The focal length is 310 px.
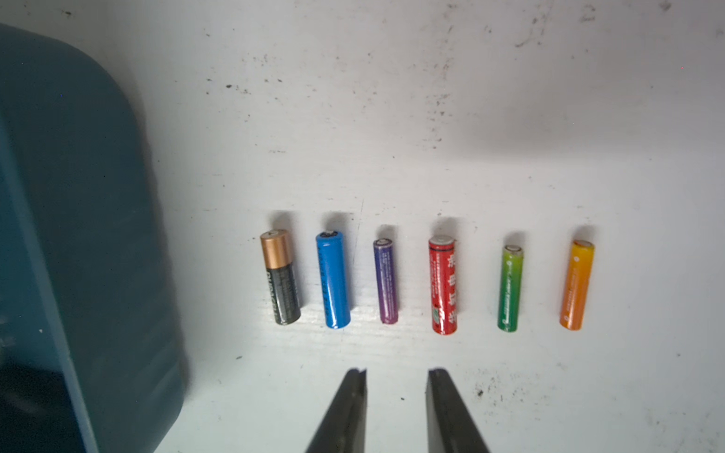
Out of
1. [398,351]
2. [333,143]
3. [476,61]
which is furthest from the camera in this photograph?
[398,351]

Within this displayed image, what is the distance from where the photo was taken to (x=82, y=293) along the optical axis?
0.138 meters

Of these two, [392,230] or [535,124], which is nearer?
[535,124]

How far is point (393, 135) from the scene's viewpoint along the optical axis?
15.1 centimetres

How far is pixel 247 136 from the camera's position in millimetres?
165

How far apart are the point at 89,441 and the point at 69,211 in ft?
0.301

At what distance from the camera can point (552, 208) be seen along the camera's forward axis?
0.148 meters

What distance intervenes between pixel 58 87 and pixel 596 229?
239 mm

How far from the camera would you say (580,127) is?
0.135 metres

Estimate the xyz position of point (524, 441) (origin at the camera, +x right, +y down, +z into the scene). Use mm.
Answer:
(101, 124, 192)

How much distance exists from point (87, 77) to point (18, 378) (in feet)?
0.708

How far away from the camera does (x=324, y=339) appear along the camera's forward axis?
0.193m

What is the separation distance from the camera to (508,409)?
18.7cm

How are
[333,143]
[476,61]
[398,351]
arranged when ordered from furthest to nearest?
[398,351] → [333,143] → [476,61]

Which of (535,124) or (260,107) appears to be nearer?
(535,124)

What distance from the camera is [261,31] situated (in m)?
0.148

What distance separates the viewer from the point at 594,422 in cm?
18.0

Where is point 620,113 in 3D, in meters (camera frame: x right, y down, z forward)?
(0.117, -0.048, 0.131)

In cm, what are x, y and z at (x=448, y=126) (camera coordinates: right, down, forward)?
(4.2, -4.5, 14.6)

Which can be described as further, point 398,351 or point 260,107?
point 398,351

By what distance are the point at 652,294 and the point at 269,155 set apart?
0.210 metres

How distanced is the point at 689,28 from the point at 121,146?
259 mm

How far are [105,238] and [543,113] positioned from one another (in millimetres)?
204
